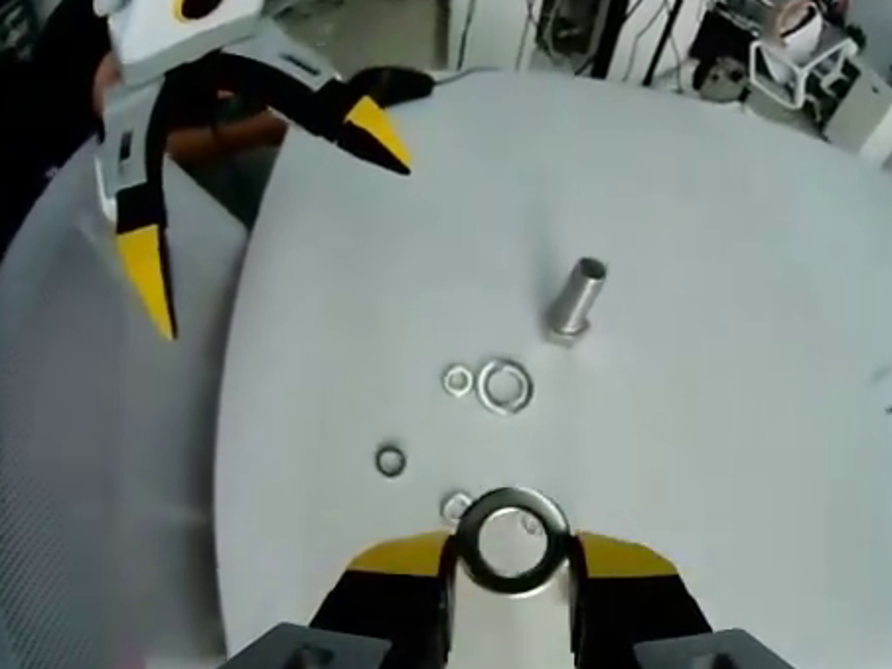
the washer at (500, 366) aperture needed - 3cm
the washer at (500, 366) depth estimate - 26cm
